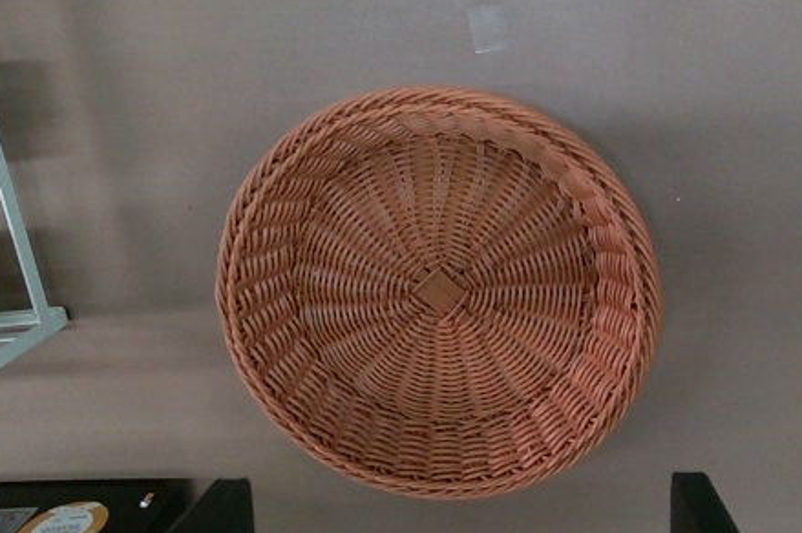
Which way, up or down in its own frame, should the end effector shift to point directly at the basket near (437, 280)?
down
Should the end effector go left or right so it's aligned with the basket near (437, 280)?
left
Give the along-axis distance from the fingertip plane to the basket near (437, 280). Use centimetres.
about 35.2 centimetres
